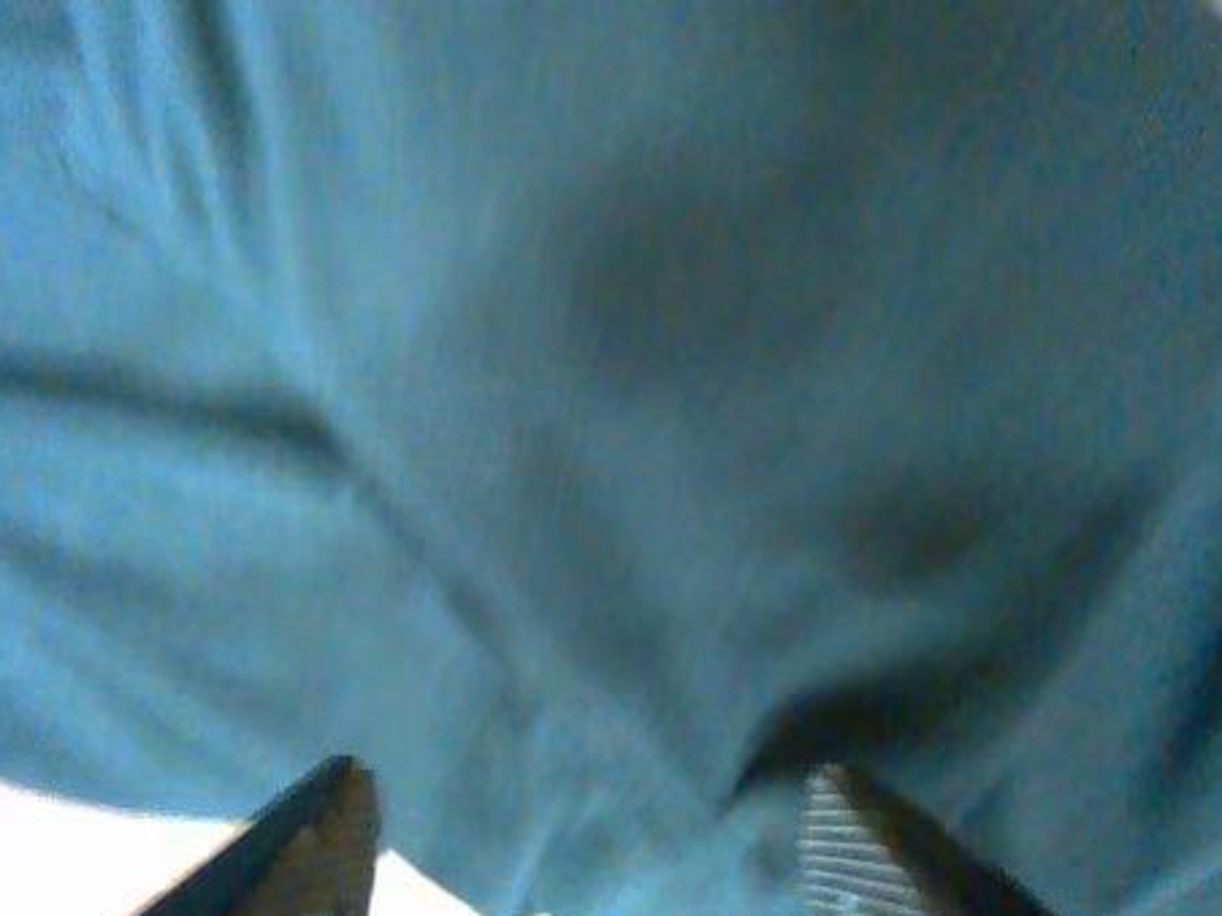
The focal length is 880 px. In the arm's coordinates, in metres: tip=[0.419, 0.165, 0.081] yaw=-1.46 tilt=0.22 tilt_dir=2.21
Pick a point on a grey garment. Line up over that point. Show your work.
Grey garment: at (602, 407)
Where the gripper would land: (677, 441)
Error right in the image ≈ -0.014 m
Error up in the image ≈ 0.006 m
Image right, in the arm's axes = (cos(yaw), sin(yaw)) = (cos(-1.46), sin(-1.46)) = (0.111, -0.994)
Image up, in the arm's axes = (-sin(yaw), cos(yaw)) = (0.994, 0.111)
Move = error right * image right + error up * image up = -0.014 * (0.111, -0.994) + 0.006 * (0.994, 0.111) = (0.004, 0.015) m
Target = tip + move = (0.419, 0.165) + (0.004, 0.015) = (0.423, 0.180) m
Length of the move = sqrt(0.004^2 + 0.015^2) = 0.016 m
Lined up already (within 0.02 m)? 0.016 < 0.02, so yes
